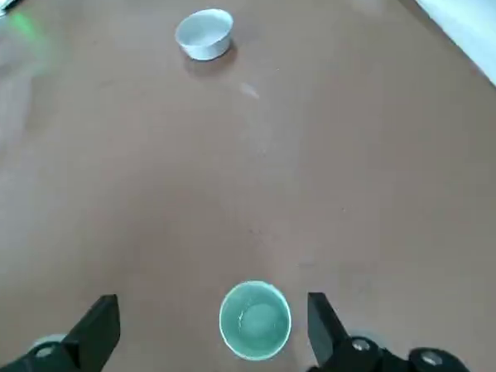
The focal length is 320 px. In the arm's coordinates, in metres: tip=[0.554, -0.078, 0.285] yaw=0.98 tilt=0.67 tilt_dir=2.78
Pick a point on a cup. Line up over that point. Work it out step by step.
Cup: at (255, 319)
Where the gripper would land: (267, 339)
Gap right in the image: about -0.015 m
Gap up in the image: about 0.024 m
Image right, in the arm's axes = (cos(yaw), sin(yaw)) = (cos(0.98), sin(0.98)) = (0.557, 0.830)
Image up, in the arm's axes = (-sin(yaw), cos(yaw)) = (-0.830, 0.557)
Move = gap right * image right + gap up * image up = -0.015 * (0.557, 0.830) + 0.024 * (-0.830, 0.557) = (-0.028, 0.001) m
New position = tip + move = (0.554, -0.078) + (-0.028, 0.001) = (0.526, -0.077) m
Distance to move = sqrt((-0.028)^2 + 0.001^2) = 0.028 m
Lined up already (within 0.02 m)? 0.028 >= 0.02, so no
